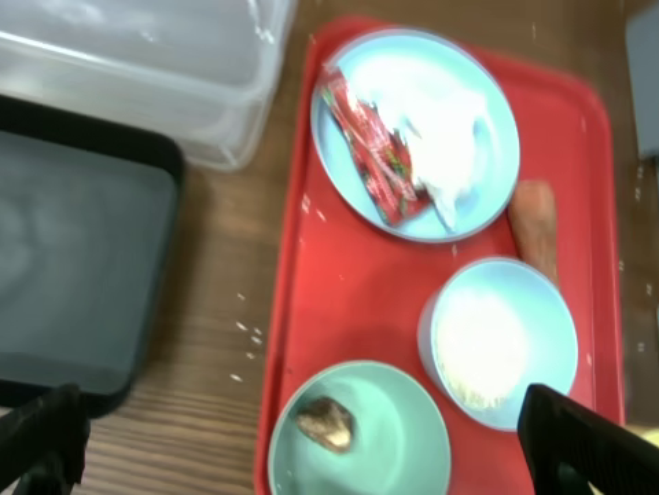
point (232, 461) compared to point (475, 336), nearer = point (232, 461)
depth at point (433, 30) = 0.423 m
range to point (240, 241) = 0.336 m
point (623, 476) distance from lens = 0.067 m
point (2, 351) depth from viewpoint = 0.277 m
